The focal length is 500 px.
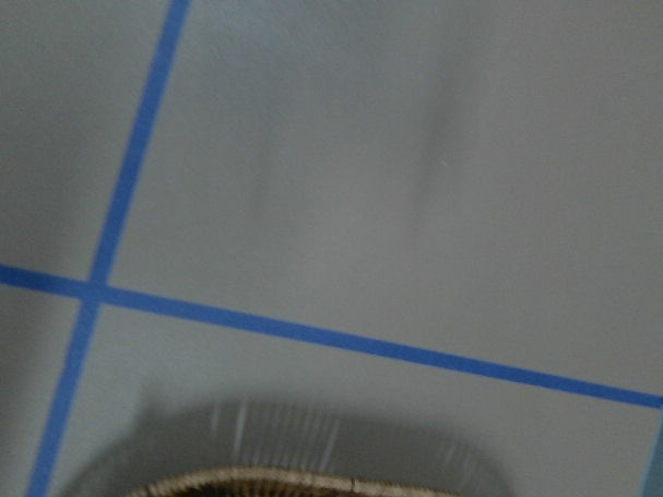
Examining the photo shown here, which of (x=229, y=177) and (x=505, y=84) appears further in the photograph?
(x=505, y=84)

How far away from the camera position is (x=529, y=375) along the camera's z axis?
0.341 m

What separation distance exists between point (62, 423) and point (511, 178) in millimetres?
298

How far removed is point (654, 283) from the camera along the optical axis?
36.2cm

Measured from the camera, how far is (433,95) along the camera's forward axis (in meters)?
0.304

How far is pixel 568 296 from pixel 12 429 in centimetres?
34.3

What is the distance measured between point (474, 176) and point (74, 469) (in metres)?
0.284

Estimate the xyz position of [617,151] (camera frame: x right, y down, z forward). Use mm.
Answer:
(195, -66, 343)

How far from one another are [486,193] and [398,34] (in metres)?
0.111

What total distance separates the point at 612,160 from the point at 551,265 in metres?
0.084

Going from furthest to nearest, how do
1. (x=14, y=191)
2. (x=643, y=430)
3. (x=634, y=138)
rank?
1. (x=643, y=430)
2. (x=634, y=138)
3. (x=14, y=191)

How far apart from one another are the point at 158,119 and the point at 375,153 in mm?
121

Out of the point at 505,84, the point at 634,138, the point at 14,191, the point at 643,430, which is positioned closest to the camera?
the point at 14,191

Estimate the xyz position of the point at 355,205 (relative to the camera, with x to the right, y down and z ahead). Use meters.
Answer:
(0.014, -0.025, 0.298)

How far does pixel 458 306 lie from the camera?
0.322 m

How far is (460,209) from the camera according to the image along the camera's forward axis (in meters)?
0.316

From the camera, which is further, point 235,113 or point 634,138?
point 634,138

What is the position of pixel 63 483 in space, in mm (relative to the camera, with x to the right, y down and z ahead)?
(-143, 126, 268)

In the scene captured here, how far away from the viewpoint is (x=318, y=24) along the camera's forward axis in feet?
0.925

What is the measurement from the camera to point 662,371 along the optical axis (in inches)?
14.63

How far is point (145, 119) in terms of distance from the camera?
0.865 feet

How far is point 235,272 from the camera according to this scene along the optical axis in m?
0.283

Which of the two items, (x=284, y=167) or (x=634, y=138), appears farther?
(x=634, y=138)
